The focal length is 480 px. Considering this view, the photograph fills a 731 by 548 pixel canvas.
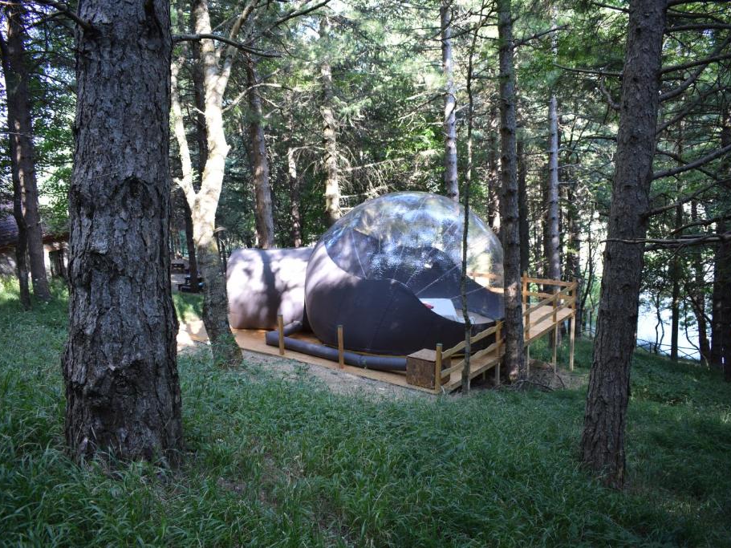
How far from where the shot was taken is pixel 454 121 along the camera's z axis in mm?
12849

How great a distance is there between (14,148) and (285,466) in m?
12.2

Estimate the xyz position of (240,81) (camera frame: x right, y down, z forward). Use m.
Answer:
(-4.25, -6.55, 16.56)

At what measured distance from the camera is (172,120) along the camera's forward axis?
37.2 ft

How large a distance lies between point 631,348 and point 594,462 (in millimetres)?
1244

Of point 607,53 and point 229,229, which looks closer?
point 607,53

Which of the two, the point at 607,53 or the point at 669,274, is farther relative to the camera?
the point at 669,274

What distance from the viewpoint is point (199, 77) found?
50.3 feet

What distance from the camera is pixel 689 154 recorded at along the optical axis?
43.2 ft

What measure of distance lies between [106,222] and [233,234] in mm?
29075

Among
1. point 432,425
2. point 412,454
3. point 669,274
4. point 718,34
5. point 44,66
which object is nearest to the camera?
point 412,454

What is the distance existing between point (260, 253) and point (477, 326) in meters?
6.53

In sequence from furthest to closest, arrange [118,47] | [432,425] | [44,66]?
[44,66], [432,425], [118,47]

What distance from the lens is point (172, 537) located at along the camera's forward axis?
2465mm

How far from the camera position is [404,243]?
10.5 m

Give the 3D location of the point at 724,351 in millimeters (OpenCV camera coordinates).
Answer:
(9352, 2004, 12282)

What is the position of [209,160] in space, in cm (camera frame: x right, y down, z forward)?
(-287, -208, 896)

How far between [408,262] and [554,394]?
12.8 ft

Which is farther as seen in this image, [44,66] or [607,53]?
[44,66]

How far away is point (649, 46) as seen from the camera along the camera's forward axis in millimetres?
4635

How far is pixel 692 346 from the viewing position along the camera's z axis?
24.5m

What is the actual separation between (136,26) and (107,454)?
264cm

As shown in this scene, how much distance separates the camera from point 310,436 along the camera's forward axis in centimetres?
415
